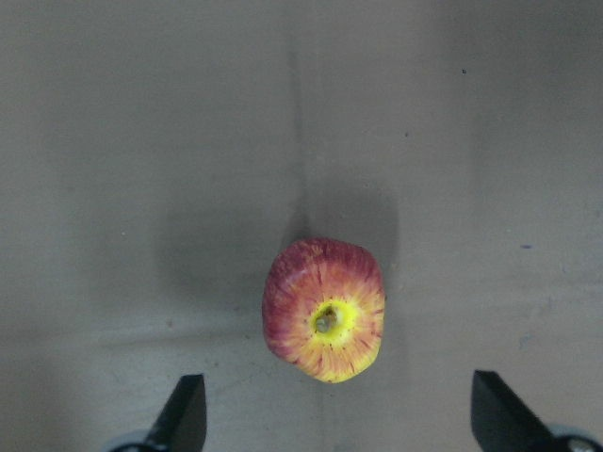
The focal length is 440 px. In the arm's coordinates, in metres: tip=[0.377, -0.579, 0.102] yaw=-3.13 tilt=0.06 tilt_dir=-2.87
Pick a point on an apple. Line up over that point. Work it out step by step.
Apple: at (323, 303)
Going straight down, the gripper lands at: (324, 344)
Error right in the image ≈ 0.000 m
Error up in the image ≈ 0.018 m
Image right, in the arm's axes = (cos(yaw), sin(yaw)) = (cos(-3.13), sin(-3.13)) = (-1.000, -0.012)
Image up, in the arm's axes = (-sin(yaw), cos(yaw)) = (0.012, -1.000)
Move = error right × image right + error up × image up = 0.000 × (-1.000, -0.012) + 0.018 × (0.012, -1.000) = (0.000, -0.018) m
New position = tip + move = (0.377, -0.579) + (0.000, -0.018) = (0.377, -0.597) m
Length of the move = √(0.000² + (-0.018)²) = 0.018 m
Lined up before the move (within 0.02 m)? 0.018 < 0.02, so yes
